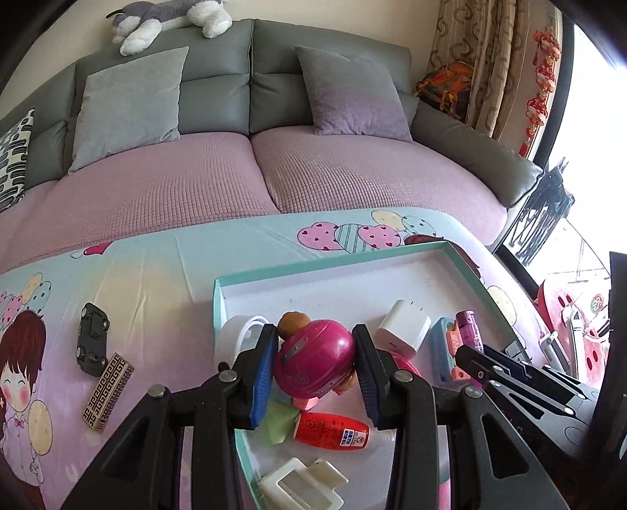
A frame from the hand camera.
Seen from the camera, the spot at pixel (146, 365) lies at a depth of 169 mm.
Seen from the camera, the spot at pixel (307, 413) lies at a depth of 151 mm.
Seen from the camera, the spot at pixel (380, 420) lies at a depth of 64 mm.
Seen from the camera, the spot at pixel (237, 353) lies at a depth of 144 mm.
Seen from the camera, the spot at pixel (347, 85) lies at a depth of 632 mm.
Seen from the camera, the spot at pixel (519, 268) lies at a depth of 1100 mm.
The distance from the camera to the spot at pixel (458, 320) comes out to 175 mm.
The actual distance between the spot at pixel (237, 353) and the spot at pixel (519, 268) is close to 1654 mm.
